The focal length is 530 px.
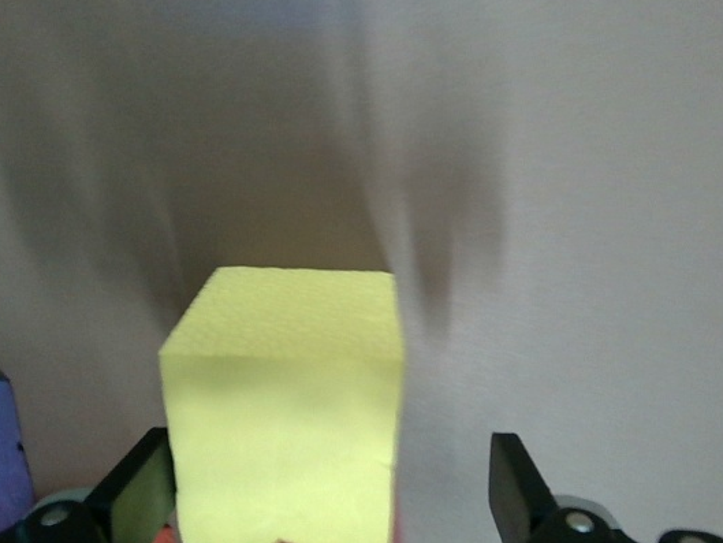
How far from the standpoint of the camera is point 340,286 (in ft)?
0.55

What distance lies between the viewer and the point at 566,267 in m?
0.18

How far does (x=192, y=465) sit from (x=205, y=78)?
0.364 ft

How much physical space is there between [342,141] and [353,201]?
0.02m

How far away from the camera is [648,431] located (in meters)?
0.21

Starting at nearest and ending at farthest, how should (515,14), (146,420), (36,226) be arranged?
(515,14) → (36,226) → (146,420)

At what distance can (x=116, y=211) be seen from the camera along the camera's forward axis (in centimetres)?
17.6

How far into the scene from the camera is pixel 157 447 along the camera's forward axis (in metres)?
0.14

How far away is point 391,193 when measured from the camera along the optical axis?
6.83 inches

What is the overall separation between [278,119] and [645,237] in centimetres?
12.9

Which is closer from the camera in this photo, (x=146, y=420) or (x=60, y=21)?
(x=60, y=21)

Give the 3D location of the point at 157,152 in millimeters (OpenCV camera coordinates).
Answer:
(-65, -38, 169)

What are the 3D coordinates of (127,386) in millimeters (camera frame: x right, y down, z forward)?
(-87, 43, 200)

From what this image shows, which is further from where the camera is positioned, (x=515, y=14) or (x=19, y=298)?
(x=19, y=298)

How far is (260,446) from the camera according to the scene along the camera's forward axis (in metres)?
0.13

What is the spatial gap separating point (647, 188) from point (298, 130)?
0.12 metres

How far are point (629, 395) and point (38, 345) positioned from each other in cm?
22.1

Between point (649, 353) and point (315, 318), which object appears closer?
point (315, 318)

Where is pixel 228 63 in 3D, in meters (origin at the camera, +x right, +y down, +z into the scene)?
(-0.040, -0.063, 0.159)

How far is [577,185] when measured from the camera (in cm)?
17.3

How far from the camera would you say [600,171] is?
0.17 meters

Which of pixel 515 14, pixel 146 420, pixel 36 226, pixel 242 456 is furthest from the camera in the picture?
pixel 146 420

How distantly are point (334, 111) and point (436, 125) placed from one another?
0.03 metres
